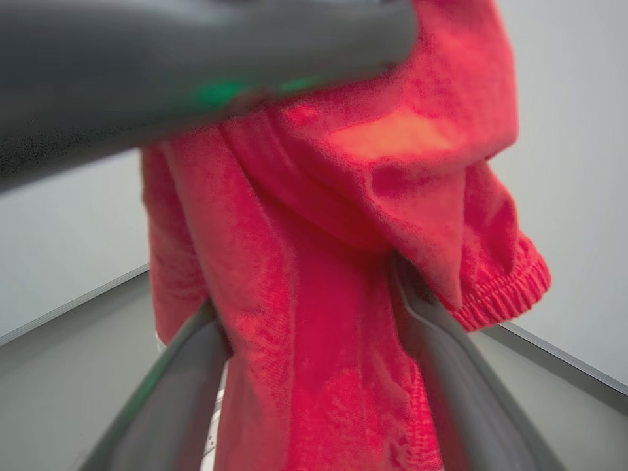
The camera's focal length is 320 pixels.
Roughly how far is pixel (48, 204) from pixel (84, 319) in the actual scene? A rough figure will do. Spell it out.
Two hundred seventy-one millimetres
Between pixel (48, 204) and pixel (70, 292), which is nearer the lens?
Pixel (48, 204)
From the camera, how far is pixel (5, 326)? A rough figure will do. Spell it out.
Four hundred eighty-six millimetres
